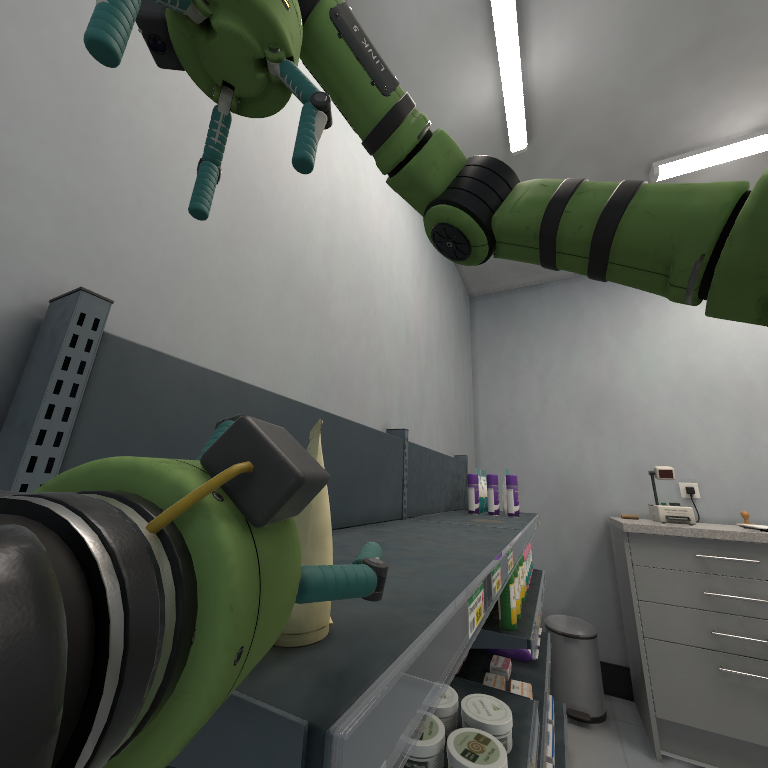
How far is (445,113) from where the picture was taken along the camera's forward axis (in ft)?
4.840

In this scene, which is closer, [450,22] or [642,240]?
[642,240]

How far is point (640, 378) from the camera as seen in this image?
7.116 ft

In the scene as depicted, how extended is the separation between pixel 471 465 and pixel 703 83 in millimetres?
2135

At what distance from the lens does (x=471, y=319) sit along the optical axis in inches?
110.55

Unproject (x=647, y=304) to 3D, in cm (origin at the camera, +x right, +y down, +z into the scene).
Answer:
(177.8, -53.7, 227.0)

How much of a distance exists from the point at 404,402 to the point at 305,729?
122.3cm

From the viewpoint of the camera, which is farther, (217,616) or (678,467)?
(678,467)

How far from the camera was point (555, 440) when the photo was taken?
89.85 inches

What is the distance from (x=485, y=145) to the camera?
5.261 feet

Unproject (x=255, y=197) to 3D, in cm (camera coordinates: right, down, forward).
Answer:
(-27.2, -39.5, 71.2)

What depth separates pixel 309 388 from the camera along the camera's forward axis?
0.817 metres

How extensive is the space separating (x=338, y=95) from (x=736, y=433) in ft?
8.625

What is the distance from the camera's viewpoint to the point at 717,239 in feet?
0.741

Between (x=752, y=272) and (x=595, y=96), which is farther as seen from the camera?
(x=595, y=96)

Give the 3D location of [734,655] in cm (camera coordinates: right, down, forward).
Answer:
(142.0, 110.0, 136.3)

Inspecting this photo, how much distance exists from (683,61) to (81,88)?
191.6 cm

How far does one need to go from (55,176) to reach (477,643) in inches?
48.48

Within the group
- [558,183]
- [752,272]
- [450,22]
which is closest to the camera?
[752,272]

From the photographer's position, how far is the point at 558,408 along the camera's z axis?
233.0cm

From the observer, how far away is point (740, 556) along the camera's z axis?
1.433 meters

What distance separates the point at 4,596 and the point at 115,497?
41mm

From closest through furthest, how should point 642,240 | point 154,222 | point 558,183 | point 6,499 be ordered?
1. point 6,499
2. point 642,240
3. point 558,183
4. point 154,222
